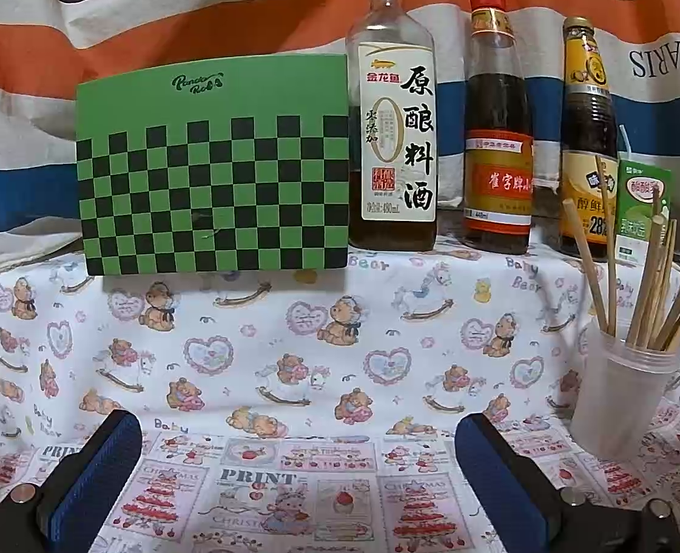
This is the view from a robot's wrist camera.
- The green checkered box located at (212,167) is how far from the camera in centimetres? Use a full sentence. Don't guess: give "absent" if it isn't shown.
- The z-distance from the camera to the green checkered box located at (212,167) is 20.2 centimetres.
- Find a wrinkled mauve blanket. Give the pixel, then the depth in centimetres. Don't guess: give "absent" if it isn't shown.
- absent
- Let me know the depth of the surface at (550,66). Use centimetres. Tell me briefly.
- The camera depth at the surface at (550,66) is 28.0 centimetres.
